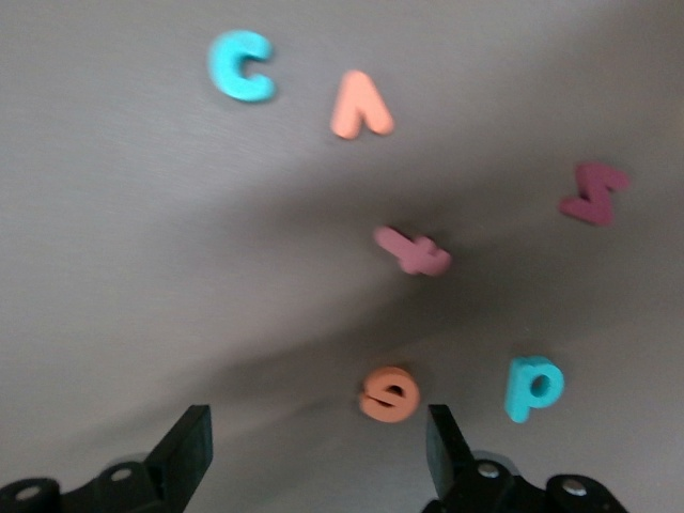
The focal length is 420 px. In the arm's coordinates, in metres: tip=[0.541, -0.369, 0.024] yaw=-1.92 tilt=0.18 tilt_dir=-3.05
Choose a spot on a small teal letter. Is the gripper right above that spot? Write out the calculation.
Small teal letter: at (233, 47)
Spot straight below the gripper: (317, 376)
Gap right in the picture ≈ -0.027 m
Gap up in the picture ≈ 0.141 m
Picture right, in the arm's axes = (cos(yaw), sin(yaw)) = (cos(-1.92), sin(-1.92)) = (-0.342, -0.940)
Picture up, in the arm's axes = (-sin(yaw), cos(yaw)) = (0.940, -0.342)
Move = gap right · picture right + gap up · picture up = -0.027 · (-0.342, -0.940) + 0.141 · (0.940, -0.342) = (0.142, -0.023) m
New position = tip + move = (0.541, -0.369) + (0.142, -0.023) = (0.683, -0.392) m
Length of the move = √(0.142² + (-0.023)²) = 0.144 m
Lined up (within 0.02 m)? 0.144 ≥ 0.02, so no
